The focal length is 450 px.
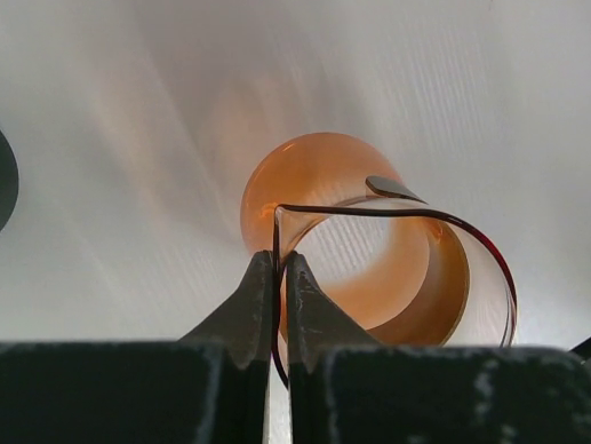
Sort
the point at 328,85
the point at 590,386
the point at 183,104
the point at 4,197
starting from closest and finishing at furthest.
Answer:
the point at 590,386
the point at 4,197
the point at 183,104
the point at 328,85

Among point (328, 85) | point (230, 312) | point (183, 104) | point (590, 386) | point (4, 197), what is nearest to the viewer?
point (590, 386)

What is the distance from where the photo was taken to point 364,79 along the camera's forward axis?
278 mm

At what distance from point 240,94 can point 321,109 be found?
0.168ft

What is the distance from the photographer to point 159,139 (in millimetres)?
246

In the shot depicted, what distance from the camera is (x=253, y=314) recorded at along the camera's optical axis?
0.311 ft

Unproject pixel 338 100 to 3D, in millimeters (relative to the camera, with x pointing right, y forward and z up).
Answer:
(27, 275, 75)

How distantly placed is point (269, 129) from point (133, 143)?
0.256 feet

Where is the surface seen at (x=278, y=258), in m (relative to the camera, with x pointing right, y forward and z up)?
(-0.005, 0.141, -0.011)

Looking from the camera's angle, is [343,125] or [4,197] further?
[343,125]

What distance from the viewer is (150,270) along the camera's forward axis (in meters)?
0.26

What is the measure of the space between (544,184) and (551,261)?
67mm

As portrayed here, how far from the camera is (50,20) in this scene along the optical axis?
0.21 meters

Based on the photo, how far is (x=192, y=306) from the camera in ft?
0.90

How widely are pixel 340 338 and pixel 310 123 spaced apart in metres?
0.21

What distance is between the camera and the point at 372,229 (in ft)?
0.93

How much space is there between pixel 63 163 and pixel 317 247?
0.15 m

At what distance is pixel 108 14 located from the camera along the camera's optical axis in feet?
0.73

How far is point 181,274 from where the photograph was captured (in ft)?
0.88

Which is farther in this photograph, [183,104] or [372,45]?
[372,45]

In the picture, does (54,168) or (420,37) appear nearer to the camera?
(54,168)

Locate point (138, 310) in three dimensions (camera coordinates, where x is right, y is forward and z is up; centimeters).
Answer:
(-9.3, 26.5, -5.3)

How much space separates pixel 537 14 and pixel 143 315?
1.087ft
